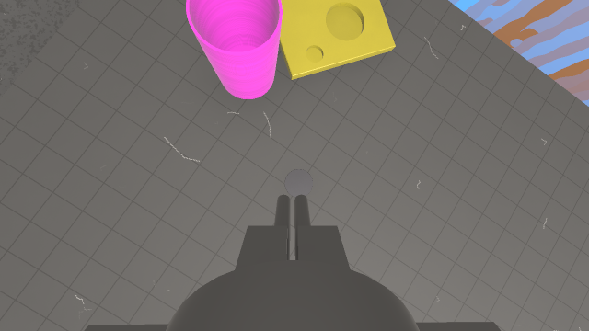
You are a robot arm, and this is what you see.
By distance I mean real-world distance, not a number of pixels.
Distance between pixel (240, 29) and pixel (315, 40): 6.0 centimeters
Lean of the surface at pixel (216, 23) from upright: 1 degree
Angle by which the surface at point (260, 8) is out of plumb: 1 degree
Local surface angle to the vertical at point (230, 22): 2 degrees
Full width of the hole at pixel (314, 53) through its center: 1.4 centimeters
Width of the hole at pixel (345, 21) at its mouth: 3.3 centimeters
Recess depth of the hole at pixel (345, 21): 0.5 centimeters
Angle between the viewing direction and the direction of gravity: 7 degrees
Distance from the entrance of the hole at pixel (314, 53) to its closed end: 0.4 centimeters
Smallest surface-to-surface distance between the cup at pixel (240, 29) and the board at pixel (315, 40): 1.0 centimeters
